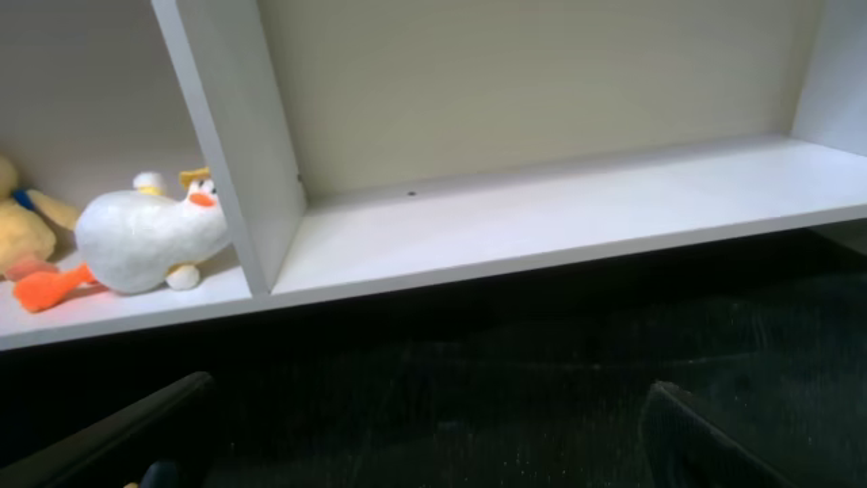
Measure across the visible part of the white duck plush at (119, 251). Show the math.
Actual span ≈ 7.0 cm
Endpoints: (111, 193), (125, 292)
Span in the image = √((125 − 111)² + (292 − 193)²) = 100 px
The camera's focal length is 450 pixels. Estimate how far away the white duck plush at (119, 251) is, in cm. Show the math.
Depth = focal length × actual span ÷ span in the image = 450 × 7.0 ÷ 100 = 31.5 cm
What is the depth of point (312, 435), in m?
0.311
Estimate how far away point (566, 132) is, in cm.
44.5
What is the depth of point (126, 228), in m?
0.295
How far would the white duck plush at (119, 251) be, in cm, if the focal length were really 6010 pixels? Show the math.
Depth = focal length × actual span ÷ span in the image = 6010 × 7.0 ÷ 100 = 420.7 cm
